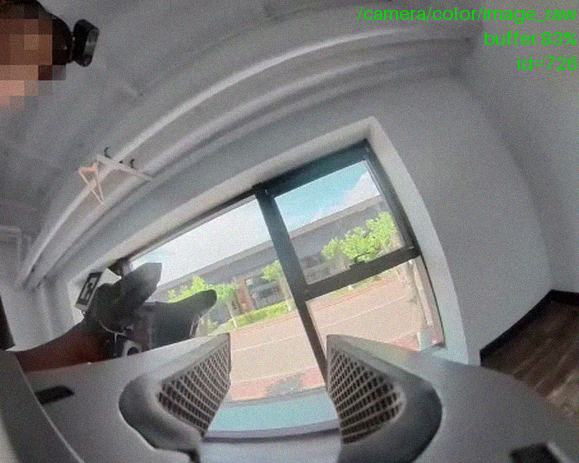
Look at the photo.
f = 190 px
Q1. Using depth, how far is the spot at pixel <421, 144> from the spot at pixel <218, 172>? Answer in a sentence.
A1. The distance of the spot at pixel <421, 144> from the spot at pixel <218, 172> is about 120.1 cm.

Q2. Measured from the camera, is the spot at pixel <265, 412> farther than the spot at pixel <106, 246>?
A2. no

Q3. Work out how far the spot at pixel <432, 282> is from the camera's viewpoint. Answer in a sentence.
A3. The spot at pixel <432, 282> appears at a camera distance of 104.5 cm.

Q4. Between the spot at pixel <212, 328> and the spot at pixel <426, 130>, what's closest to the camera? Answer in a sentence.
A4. Of the spot at pixel <212, 328> and the spot at pixel <426, 130>, the shallower in depth is the spot at pixel <426, 130>.

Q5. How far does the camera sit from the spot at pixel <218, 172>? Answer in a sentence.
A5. Relative to the camera, the spot at pixel <218, 172> sits at a depth of 110.7 cm.

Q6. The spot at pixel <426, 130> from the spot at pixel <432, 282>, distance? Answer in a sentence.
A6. The distance separating the spot at pixel <426, 130> and the spot at pixel <432, 282> is roughly 91.5 cm.

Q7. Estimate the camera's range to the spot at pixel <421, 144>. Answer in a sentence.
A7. The spot at pixel <421, 144> sits 95.6 cm from the camera.

